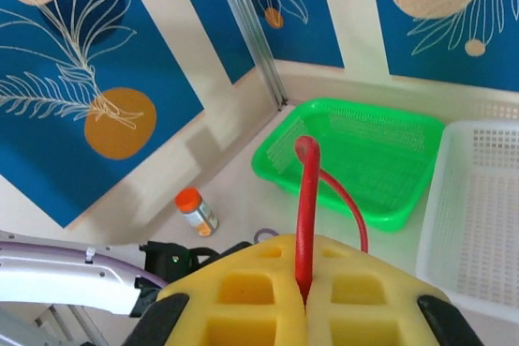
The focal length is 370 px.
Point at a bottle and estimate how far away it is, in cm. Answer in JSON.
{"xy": [190, 203], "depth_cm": 74.8}
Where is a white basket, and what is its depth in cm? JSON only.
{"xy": [509, 245], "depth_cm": 58.8}
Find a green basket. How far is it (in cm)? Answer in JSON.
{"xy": [378, 149], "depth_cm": 84.0}
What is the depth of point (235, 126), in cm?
107.0
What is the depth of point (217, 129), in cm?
102.5
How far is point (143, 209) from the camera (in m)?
0.902
